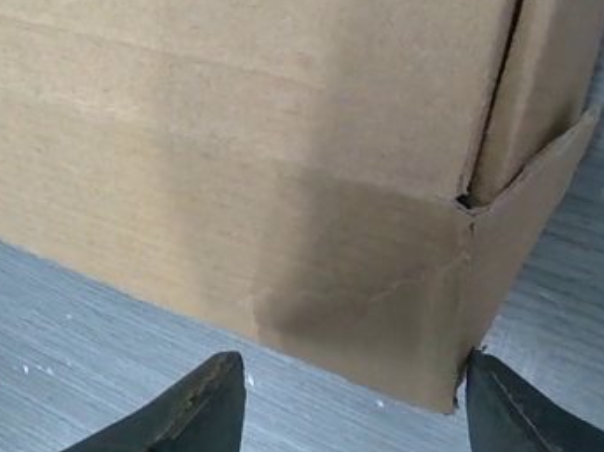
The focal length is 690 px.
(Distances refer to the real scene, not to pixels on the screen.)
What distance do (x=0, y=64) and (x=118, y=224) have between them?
0.04m

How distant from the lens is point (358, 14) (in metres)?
0.11

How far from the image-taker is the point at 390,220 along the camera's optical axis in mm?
114

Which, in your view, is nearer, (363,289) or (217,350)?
(363,289)

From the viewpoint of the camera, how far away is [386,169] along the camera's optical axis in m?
0.11

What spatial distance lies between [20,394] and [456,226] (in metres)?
0.23

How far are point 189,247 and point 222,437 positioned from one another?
0.04m

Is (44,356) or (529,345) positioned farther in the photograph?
(44,356)

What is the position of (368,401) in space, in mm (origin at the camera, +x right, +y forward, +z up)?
(20, 201, -52)

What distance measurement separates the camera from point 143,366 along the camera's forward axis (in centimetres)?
24.1

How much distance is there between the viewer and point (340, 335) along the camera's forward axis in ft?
0.43

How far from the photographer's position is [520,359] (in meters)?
0.18

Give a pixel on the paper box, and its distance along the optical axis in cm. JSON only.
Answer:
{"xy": [191, 80], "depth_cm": 12.8}

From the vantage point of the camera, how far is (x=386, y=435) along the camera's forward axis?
200 millimetres

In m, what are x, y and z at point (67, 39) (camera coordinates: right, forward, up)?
(-0.045, 0.141, 0.036)

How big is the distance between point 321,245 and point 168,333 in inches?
4.89

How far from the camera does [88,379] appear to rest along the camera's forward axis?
0.26 meters

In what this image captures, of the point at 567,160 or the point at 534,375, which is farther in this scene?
the point at 534,375
